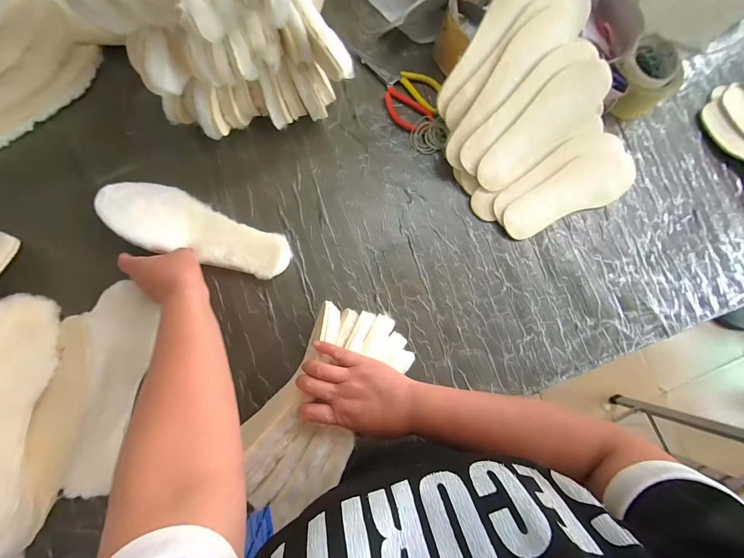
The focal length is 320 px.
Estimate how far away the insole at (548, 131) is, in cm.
50.7
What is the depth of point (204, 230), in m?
0.45
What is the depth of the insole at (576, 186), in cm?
54.1
